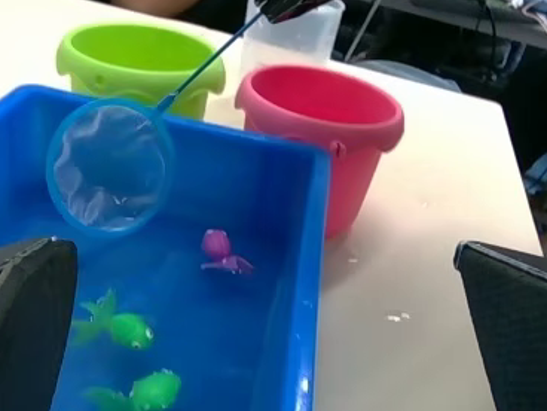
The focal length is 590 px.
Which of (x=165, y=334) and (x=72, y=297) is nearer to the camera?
(x=72, y=297)

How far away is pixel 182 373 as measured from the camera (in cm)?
26.9

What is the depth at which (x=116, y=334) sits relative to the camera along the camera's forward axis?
278 mm

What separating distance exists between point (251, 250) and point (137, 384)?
13.0 centimetres

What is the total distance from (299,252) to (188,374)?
3.03 inches

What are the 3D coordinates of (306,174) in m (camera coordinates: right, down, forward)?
(0.019, -0.018, 0.345)

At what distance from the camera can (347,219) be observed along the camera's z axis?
0.406 m

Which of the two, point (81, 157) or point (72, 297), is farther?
point (81, 157)

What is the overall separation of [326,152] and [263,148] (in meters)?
0.037

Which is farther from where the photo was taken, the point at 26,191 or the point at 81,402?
the point at 26,191

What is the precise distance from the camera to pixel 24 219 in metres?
0.342

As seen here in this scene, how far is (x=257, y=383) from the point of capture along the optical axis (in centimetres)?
27.0

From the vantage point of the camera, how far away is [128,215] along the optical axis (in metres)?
0.319

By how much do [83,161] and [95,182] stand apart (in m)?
0.013

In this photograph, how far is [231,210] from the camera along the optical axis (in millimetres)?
356

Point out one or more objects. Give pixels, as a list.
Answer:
- clear cup (315, 32)

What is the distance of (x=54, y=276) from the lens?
8.6cm

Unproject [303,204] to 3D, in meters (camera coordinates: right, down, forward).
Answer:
(0.017, 0.000, 0.338)
